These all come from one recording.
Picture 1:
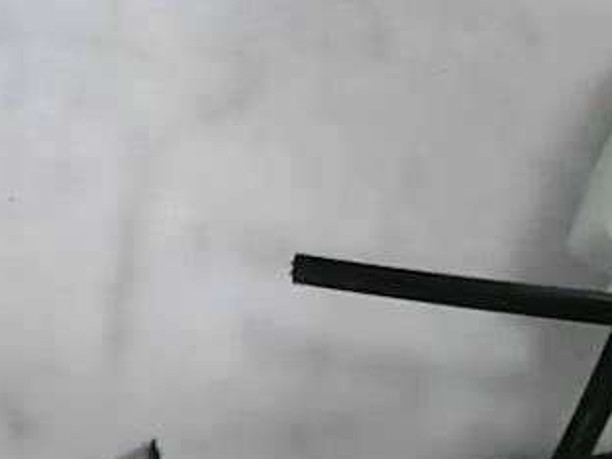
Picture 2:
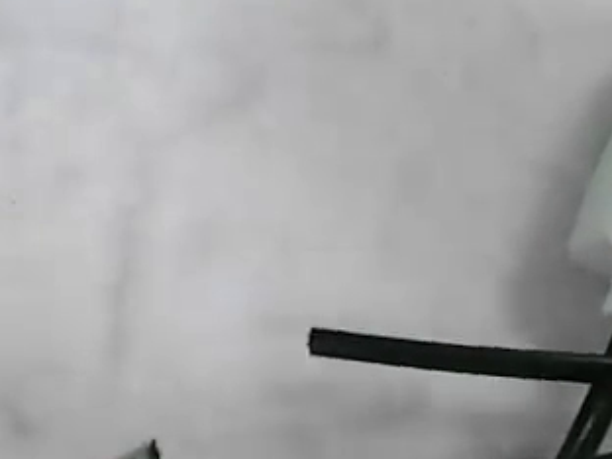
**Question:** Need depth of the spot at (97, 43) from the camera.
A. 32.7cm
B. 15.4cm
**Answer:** B. 15.4cm

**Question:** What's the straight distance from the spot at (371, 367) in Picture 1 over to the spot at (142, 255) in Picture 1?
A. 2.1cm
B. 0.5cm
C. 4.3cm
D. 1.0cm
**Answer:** C. 4.3cm

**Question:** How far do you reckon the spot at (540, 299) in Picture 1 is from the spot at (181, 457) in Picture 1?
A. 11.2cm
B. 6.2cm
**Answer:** B. 6.2cm

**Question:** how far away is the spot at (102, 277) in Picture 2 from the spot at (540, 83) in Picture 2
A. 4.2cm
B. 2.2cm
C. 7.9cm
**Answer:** C. 7.9cm

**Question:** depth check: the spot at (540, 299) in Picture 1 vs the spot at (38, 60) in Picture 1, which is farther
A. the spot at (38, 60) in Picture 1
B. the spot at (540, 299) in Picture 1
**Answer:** A. the spot at (38, 60) in Picture 1

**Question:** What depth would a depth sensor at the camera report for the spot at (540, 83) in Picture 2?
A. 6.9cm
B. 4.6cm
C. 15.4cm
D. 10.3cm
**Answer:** C. 15.4cm

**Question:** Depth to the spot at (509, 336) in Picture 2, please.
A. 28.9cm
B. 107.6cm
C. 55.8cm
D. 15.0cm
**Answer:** D. 15.0cm

